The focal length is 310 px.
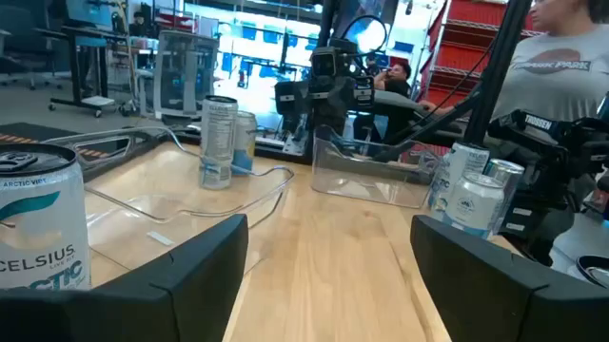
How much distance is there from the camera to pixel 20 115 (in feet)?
11.143

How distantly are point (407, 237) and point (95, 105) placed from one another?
175.95 inches

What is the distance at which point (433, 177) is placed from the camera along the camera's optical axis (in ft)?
2.091

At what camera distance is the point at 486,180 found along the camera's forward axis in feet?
1.444

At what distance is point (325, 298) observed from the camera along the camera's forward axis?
339 mm

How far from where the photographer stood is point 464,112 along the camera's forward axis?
0.725 meters

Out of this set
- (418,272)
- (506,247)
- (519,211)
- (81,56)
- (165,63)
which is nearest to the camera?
(418,272)

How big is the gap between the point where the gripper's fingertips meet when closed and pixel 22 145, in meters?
0.217

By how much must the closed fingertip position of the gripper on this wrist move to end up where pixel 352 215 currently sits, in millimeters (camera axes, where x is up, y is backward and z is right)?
(-53, -436, 70)

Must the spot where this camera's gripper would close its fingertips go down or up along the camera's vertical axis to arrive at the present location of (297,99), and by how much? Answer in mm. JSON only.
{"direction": "up", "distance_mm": 162}

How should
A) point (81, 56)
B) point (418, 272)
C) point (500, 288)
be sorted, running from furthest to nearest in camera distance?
point (81, 56) > point (418, 272) > point (500, 288)

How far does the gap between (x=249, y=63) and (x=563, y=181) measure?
12.331 feet

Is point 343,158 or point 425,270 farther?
point 343,158

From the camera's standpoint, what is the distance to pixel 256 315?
300mm

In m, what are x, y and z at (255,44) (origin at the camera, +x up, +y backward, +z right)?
(1.695, -3.997, -0.671)

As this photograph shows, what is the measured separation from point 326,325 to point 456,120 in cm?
63.7

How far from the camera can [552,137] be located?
2.531 ft

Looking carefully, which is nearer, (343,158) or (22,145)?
(22,145)

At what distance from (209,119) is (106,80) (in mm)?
4616

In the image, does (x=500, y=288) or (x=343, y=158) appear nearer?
(x=500, y=288)

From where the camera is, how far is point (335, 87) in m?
0.548

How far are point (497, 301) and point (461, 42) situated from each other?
318.7 centimetres

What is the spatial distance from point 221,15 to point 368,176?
13.362 ft

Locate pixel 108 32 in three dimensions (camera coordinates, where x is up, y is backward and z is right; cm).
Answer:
(171.7, -369.4, -239.9)

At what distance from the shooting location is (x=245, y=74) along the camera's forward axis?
13.057 feet

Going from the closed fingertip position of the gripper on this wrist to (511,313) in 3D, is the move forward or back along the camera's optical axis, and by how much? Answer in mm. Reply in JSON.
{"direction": "back", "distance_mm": 46}

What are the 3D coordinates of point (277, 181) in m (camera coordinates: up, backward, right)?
(-0.015, -0.631, -0.061)
